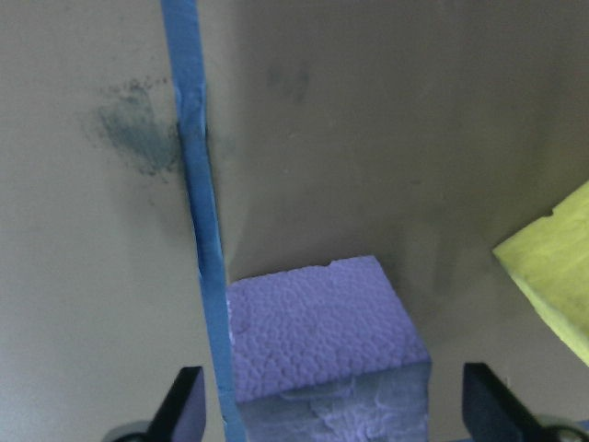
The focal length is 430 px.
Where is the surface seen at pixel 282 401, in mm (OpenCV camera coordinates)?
(-5, 51, 118)

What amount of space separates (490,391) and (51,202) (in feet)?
0.499

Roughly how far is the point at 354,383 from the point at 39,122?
124 mm

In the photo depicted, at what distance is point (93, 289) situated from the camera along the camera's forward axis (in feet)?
0.529

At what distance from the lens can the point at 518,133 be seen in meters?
0.156

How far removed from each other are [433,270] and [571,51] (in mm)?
94

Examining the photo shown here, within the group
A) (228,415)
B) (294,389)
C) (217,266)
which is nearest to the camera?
(294,389)

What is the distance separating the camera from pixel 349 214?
161 mm

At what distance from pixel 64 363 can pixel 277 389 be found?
0.108m

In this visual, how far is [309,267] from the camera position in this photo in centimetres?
16.8

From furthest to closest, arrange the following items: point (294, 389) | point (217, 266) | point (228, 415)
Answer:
point (228, 415), point (217, 266), point (294, 389)

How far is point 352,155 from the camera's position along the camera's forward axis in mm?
151

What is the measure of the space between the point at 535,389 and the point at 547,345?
30mm

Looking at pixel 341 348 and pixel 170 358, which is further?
pixel 170 358

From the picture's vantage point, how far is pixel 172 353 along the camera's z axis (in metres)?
0.180

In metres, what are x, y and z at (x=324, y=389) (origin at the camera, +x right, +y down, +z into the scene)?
(0.007, 0.048, 0.118)

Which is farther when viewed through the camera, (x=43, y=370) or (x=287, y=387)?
(x=43, y=370)

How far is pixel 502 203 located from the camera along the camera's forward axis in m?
0.168

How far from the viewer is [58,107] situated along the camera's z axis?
0.431ft

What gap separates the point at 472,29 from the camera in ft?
0.450

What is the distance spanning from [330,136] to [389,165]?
0.025 m

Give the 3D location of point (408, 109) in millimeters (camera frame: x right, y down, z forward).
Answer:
(37, -38, 146)

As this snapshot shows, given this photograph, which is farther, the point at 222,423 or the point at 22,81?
the point at 222,423
